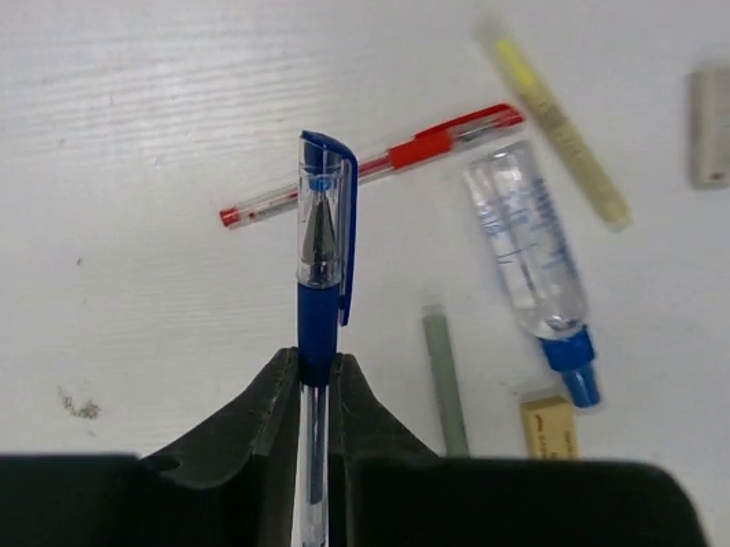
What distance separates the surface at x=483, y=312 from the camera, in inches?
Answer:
10.6
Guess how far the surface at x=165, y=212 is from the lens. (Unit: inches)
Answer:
9.9
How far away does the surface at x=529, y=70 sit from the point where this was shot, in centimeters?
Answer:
25.9
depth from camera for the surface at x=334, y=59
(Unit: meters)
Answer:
0.254
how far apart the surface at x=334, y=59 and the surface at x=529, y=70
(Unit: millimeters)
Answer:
91
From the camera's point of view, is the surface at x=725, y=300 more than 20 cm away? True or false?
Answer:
True
